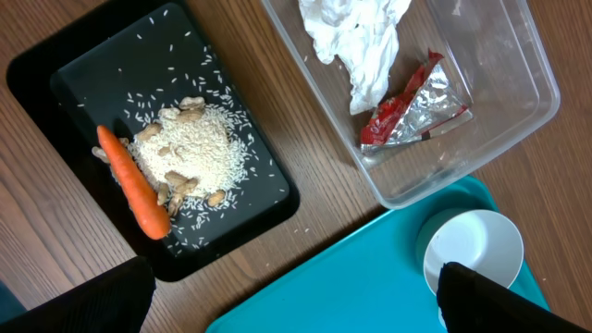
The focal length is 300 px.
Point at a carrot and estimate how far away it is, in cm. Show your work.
Location: (151, 214)
Opposite edges: (100, 126), (163, 236)
Apparent size = √((163 - 100)² + (236 - 126)²) = 127 px
Actual size ≈ 13.4 cm
Distance from the camera = focal length × actual size / apparent size = 300 × 13.4 / 127 = 31.7 cm
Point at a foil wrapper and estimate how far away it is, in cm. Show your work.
Location: (420, 115)
Opposite edges: (361, 130), (450, 85)
Apparent size = √((450 - 361)² + (130 - 85)²) = 100 px
Actual size ≈ 10.8 cm
Distance from the camera = focal length × actual size / apparent size = 300 × 10.8 / 100 = 32.4 cm
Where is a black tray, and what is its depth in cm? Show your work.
Location: (72, 78)
Opposite edges: (81, 19), (223, 255)
Apparent size = √((223 - 81)² + (255 - 19)²) = 275 px
Actual size ≈ 27.6 cm
Distance from the camera = focal length × actual size / apparent size = 300 × 27.6 / 275 = 30.1 cm
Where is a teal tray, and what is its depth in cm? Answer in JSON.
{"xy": [356, 290], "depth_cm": 39.0}
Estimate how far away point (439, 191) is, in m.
0.370
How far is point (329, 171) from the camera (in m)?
0.360
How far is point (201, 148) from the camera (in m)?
0.332
